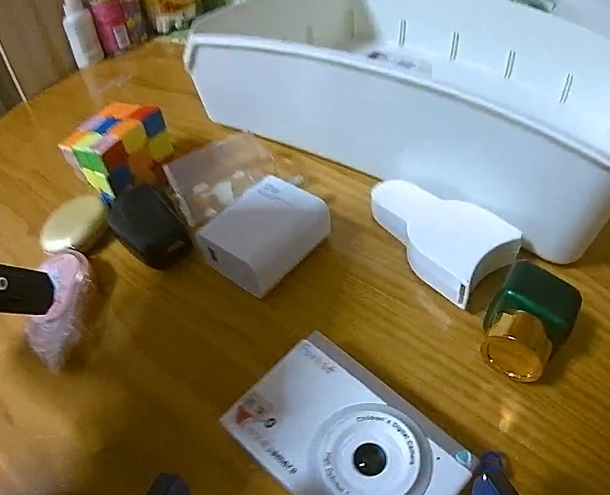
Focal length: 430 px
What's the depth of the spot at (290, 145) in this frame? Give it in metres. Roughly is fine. 0.30 metres
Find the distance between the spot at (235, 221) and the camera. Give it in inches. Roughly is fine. 9 inches
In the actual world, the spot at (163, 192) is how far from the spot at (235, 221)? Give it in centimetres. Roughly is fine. 7 centimetres
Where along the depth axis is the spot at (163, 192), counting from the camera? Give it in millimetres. 262 millimetres
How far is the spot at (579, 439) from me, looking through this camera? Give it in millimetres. 152 millimetres
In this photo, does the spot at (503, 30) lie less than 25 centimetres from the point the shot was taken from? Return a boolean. false
